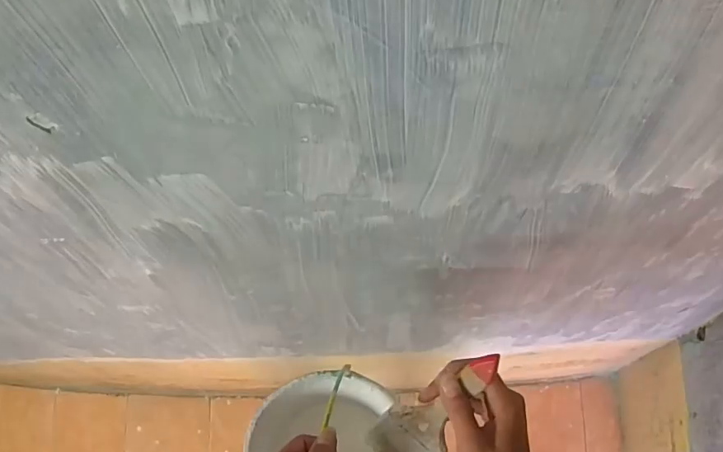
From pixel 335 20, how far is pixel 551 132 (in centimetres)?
22.5

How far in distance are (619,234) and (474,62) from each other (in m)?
0.40

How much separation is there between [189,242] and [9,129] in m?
0.27

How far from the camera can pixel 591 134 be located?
43.2 centimetres

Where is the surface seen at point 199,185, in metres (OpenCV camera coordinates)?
(-0.159, -0.041, 0.484)

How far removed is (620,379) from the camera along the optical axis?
1458 millimetres

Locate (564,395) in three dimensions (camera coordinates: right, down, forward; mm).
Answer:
(687, 545, 1525)

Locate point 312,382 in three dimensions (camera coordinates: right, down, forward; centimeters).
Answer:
(-5.3, 17.2, 53.7)

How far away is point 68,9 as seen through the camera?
0.908 ft

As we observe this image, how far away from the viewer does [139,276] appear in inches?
26.22

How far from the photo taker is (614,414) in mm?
1441

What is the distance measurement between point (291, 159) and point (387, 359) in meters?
0.74

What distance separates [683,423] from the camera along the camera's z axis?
1.11 m

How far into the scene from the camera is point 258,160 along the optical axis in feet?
1.50

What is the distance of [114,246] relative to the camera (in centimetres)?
58.6

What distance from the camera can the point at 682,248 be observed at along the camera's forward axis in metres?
0.67
